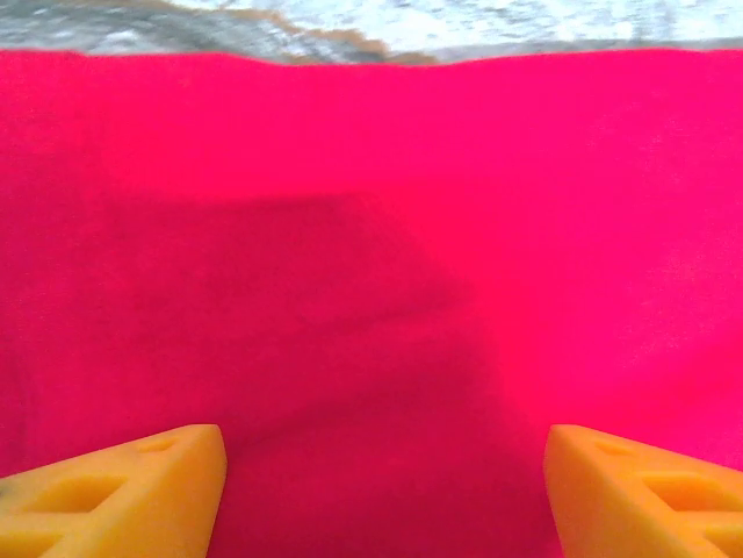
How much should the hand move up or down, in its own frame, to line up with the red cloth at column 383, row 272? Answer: 30 millimetres up.
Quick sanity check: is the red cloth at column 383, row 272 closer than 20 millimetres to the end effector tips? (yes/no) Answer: No.
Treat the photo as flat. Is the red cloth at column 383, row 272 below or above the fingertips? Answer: Above.
